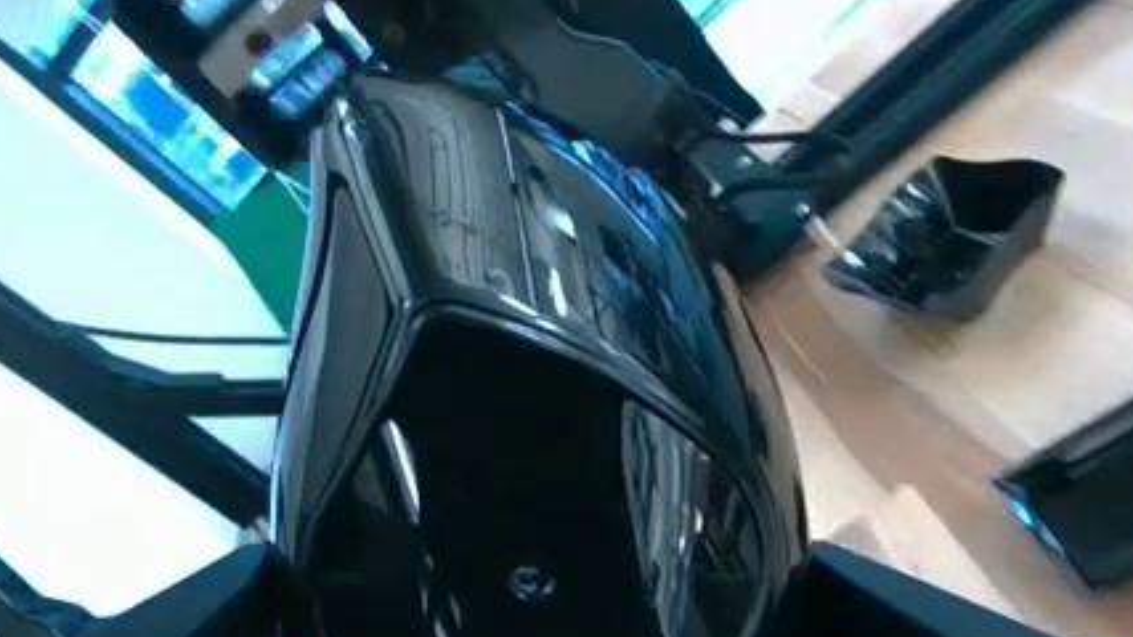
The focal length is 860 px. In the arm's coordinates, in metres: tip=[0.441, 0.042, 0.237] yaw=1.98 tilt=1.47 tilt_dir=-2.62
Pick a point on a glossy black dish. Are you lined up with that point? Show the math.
Glossy black dish: pixel (1131, 489)
Where the gripper would land, going straight down: (550, 573)
Gap right in the picture ≈ 0.084 m
Gap up in the picture ≈ 0.162 m
Picture right, in the arm's axes = (cos(yaw), sin(yaw)) = (cos(1.98), sin(1.98)) = (-0.398, 0.917)
Picture up, in the arm's axes = (-sin(yaw), cos(yaw)) = (-0.917, -0.398)
Move = gap right * picture right + gap up * picture up = 0.084 * (-0.398, 0.917) + 0.162 * (-0.917, -0.398) = (-0.182, 0.013) m
Target = tip + move = (0.441, 0.042) + (-0.182, 0.013) = (0.259, 0.055) m
Length of the move = sqrt((-0.182)^2 + 0.013^2) = 0.182 m
Lined up (within 0.02 m)? 0.182 >= 0.02, so no
